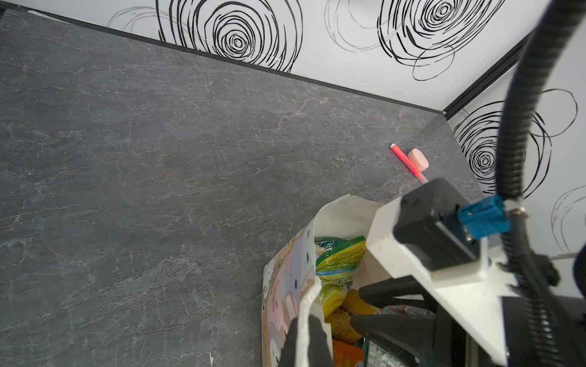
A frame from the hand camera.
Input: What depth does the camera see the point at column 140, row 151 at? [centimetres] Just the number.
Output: 41.4
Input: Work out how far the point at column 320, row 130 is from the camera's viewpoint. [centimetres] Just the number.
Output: 58.7
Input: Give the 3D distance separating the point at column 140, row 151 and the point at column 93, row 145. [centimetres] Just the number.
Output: 6.1
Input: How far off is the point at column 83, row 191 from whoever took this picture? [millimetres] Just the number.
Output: 360
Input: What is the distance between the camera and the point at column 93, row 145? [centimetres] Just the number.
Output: 39.3
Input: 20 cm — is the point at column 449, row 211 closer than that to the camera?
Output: Yes.
